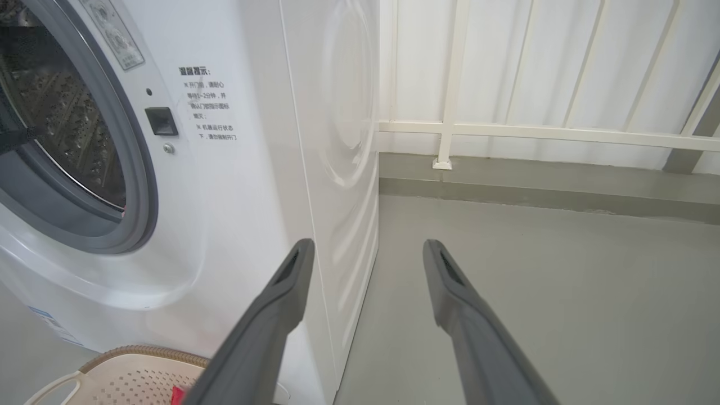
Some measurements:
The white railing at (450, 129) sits 106 cm from the camera.
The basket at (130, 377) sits 44 cm from the camera.
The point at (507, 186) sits 99 cm from the camera.
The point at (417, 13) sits 98 cm from the camera.
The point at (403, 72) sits 109 cm from the camera.
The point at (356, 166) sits 46 cm from the camera.
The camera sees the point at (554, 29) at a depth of 91 cm.
